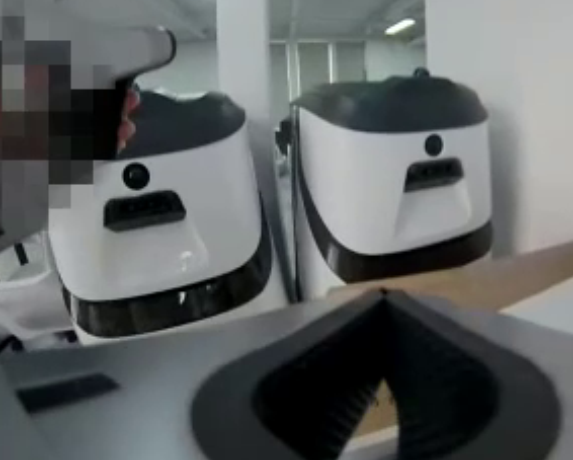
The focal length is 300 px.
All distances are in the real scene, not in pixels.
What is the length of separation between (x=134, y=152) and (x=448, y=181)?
69.1 centimetres

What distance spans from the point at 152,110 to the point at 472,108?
29.04 inches

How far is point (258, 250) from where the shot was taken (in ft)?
2.620

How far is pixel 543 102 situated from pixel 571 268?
0.442m

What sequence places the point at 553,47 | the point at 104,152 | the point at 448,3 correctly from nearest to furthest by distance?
the point at 104,152, the point at 553,47, the point at 448,3

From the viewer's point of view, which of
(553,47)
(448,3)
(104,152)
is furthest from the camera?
(448,3)

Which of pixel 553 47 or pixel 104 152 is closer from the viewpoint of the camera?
pixel 104 152

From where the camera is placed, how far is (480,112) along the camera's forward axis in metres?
0.625

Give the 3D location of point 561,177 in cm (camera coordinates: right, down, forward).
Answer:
(68.1, -9.3, 55.9)

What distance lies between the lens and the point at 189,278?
72.8cm

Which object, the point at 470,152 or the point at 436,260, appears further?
the point at 436,260

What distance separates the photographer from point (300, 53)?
182.36 inches

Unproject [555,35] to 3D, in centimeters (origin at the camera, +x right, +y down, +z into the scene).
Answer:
(63.1, -44.4, 43.5)

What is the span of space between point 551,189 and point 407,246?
0.432m

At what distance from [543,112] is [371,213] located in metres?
0.542

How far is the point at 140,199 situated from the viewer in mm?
642

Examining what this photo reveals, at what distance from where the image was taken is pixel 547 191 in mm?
624

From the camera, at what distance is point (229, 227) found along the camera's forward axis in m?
0.738

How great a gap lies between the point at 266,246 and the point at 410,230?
0.369 m

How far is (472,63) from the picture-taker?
834 mm

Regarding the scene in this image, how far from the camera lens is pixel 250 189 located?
2.570 feet

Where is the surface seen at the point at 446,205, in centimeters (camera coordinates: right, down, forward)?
(37.9, -4.4, 67.1)

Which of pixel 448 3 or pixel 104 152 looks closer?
pixel 104 152
